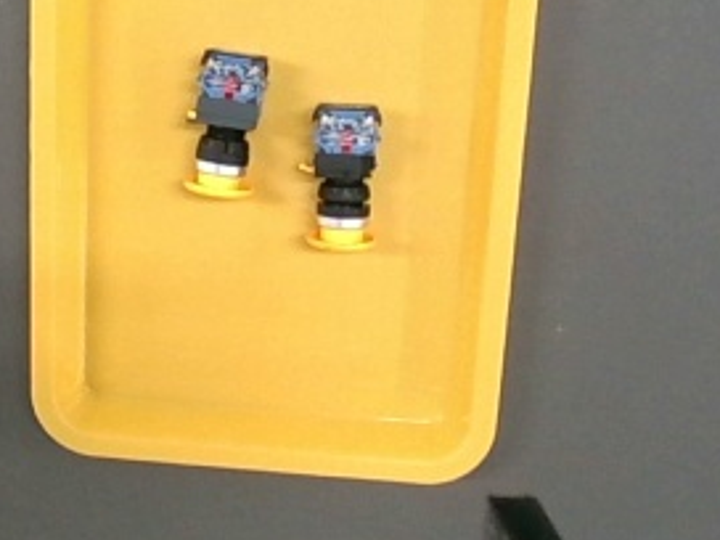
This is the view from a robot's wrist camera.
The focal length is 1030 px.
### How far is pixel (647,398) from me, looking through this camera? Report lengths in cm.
It's roughly 62 centimeters from the lens.

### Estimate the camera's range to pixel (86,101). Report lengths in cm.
Roughly 56 centimeters from the viewpoint.

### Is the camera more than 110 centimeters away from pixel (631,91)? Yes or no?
no

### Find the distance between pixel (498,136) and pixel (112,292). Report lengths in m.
Estimated: 0.24 meters.

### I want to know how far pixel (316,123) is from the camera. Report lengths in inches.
21 inches, roughly.

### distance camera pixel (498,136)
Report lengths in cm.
About 55 centimeters.

